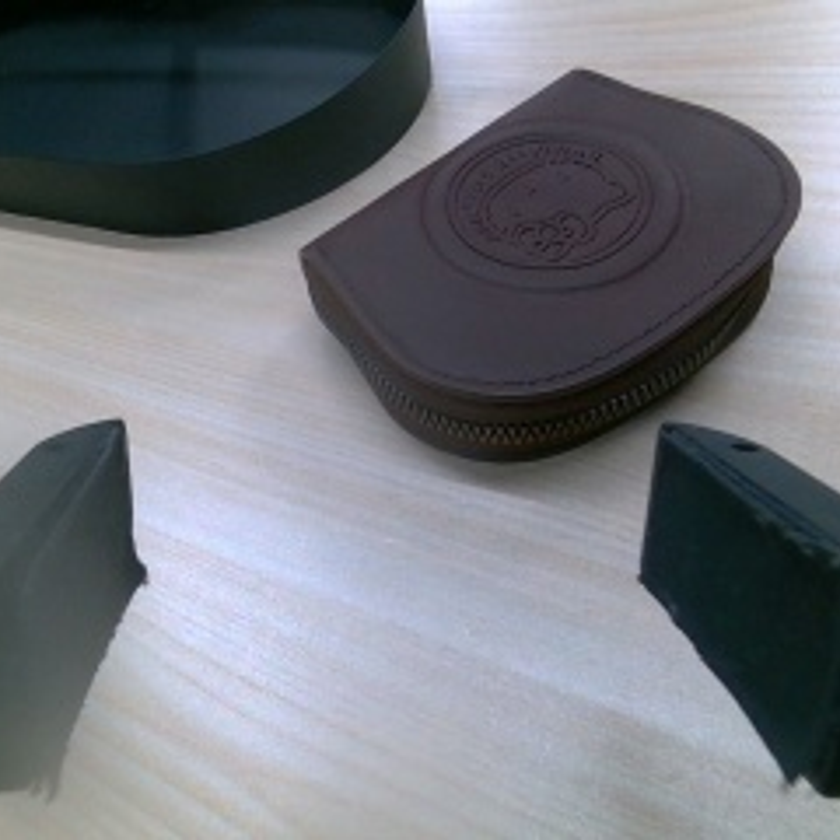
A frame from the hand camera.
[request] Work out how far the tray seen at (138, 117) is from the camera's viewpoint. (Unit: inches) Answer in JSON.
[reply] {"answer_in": 12}
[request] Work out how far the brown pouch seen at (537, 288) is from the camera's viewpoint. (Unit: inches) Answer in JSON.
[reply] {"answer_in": 7}
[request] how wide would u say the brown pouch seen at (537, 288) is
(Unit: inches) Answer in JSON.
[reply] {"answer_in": 4}
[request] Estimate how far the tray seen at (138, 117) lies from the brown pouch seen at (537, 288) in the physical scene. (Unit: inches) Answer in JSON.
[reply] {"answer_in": 8}
